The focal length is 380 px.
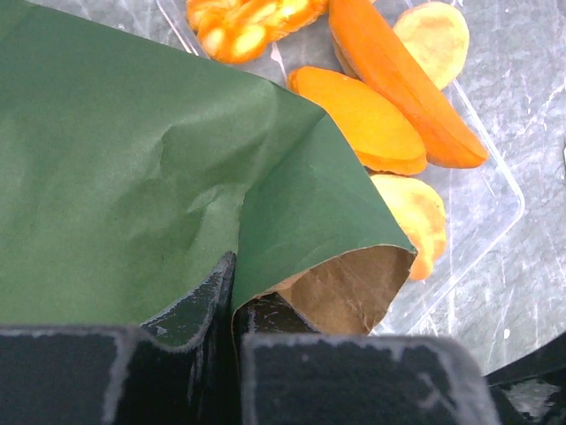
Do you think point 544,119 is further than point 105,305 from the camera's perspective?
Yes

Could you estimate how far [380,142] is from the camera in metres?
0.32

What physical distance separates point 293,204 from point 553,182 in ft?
1.63

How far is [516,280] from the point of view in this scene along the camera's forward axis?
17.73 inches

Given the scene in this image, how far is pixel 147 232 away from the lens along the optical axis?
0.21 meters

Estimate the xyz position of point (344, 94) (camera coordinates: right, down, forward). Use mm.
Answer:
(51, -100, 328)

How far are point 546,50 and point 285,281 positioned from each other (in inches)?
23.19

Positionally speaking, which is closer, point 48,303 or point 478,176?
point 48,303

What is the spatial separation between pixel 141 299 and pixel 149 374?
7.18 inches

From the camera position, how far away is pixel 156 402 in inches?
1.66

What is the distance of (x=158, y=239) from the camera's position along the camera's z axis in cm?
20.7

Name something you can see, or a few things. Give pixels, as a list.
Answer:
- clear plastic tray [493, 190]

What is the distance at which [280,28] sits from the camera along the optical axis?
0.34 metres

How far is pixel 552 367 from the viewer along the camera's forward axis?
8.02 inches

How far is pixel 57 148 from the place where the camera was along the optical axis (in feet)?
0.71

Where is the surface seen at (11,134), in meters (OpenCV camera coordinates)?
(-0.162, -0.047, 0.214)

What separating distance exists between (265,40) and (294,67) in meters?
0.04

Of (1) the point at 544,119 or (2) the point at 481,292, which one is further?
(1) the point at 544,119
